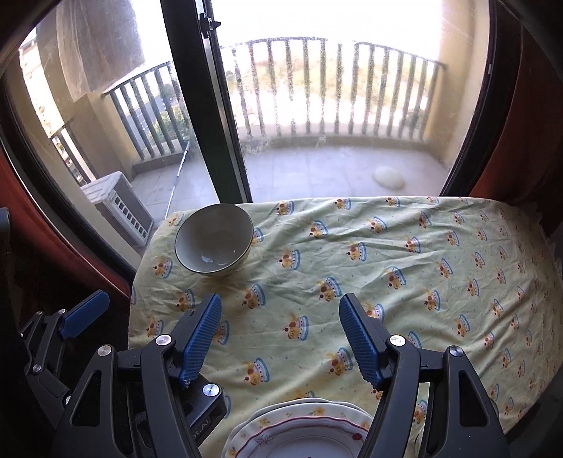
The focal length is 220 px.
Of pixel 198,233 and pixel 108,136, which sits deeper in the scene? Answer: pixel 108,136
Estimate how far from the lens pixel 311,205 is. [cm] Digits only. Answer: 41.8
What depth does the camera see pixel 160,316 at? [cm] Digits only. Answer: 30.5
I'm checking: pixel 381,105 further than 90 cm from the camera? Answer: nope
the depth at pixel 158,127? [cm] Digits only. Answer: 168.4
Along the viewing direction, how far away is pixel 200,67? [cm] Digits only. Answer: 28.9
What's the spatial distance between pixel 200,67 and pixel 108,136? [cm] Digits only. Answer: 209.1
